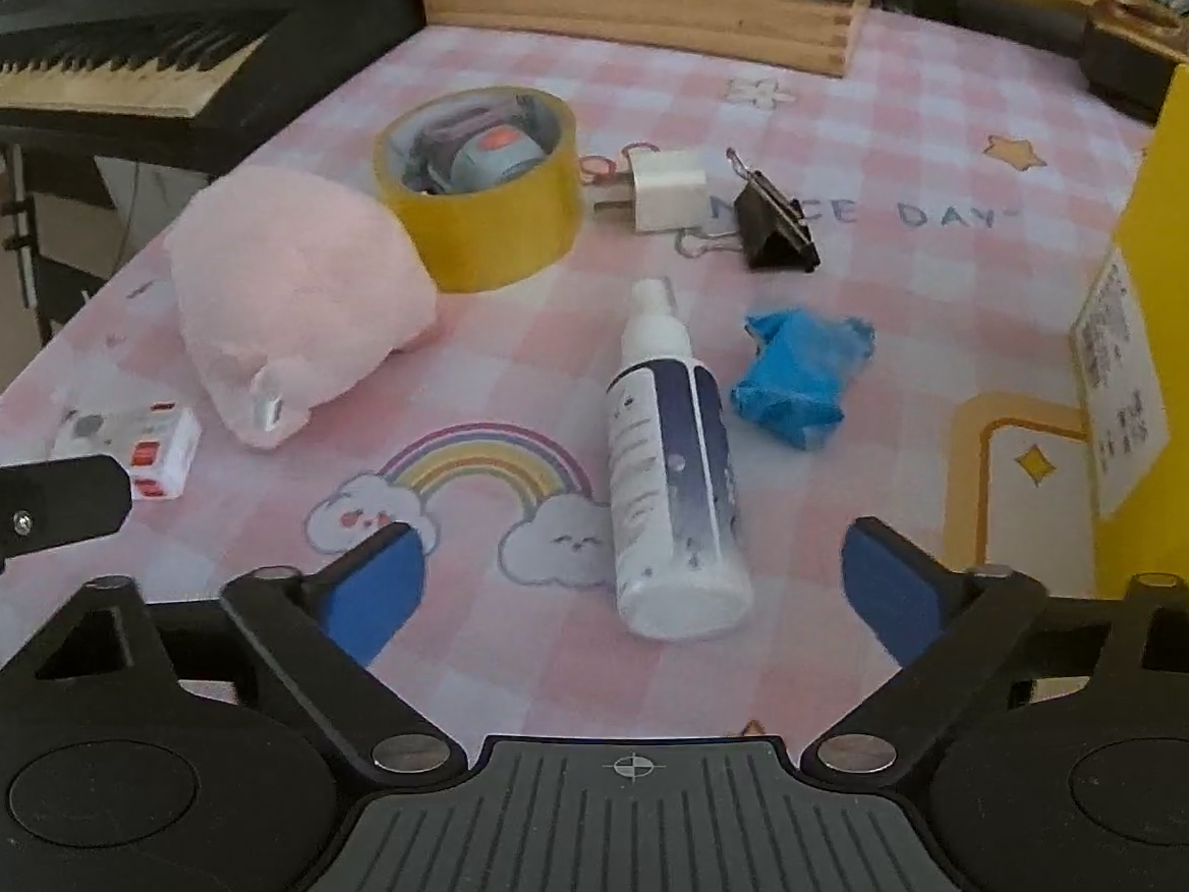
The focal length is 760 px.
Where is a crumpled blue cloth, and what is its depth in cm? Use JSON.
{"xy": [799, 379], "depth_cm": 21.7}
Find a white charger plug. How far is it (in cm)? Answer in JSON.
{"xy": [662, 189], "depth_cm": 28.8}
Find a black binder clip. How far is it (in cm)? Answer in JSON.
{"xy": [773, 228], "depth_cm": 28.0}
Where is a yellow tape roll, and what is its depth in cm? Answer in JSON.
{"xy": [482, 189], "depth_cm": 27.0}
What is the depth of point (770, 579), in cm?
19.5
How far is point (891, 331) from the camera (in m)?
0.261
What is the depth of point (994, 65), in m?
0.436
